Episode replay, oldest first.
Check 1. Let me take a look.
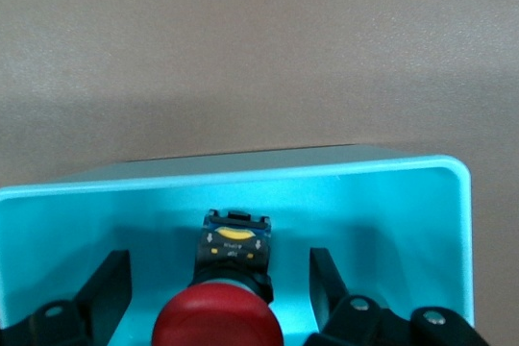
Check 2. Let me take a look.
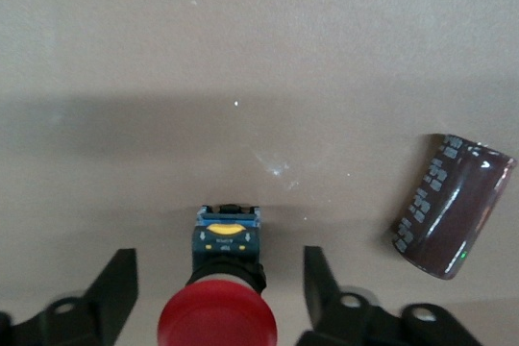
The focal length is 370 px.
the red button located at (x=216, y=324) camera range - 10.9 cm
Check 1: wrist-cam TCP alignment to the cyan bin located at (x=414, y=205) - right by 7.2 cm; up by 3.5 cm
